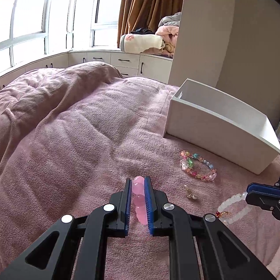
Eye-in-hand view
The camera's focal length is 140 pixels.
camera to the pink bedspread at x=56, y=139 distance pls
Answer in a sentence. In camera coordinates, the pink bedspread at x=56, y=139 has a depth of 222 mm.
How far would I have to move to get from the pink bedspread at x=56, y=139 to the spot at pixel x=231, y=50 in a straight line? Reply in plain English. Straight-line distance, the pink bedspread at x=56, y=139 to the spot at pixel x=231, y=50: 1199 mm.
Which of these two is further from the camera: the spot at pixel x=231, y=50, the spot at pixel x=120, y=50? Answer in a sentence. Depth comparison of the spot at pixel x=231, y=50 and the spot at pixel x=120, y=50: the farther is the spot at pixel x=120, y=50.
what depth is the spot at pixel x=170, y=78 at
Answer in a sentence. From the viewpoint of this photo, the spot at pixel x=170, y=78 is 1003 mm away.
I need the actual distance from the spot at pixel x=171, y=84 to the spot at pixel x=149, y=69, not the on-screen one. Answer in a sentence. Measured in 3D, the distance from the spot at pixel x=171, y=84 to the spot at pixel x=149, y=69 is 450 mm.
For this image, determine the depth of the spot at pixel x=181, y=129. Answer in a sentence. In camera coordinates, the spot at pixel x=181, y=129 has a depth of 292 mm.
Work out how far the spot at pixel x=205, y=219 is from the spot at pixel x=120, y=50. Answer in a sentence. Between the spot at pixel x=205, y=219 and the spot at pixel x=120, y=50, the distance is 1571 mm.
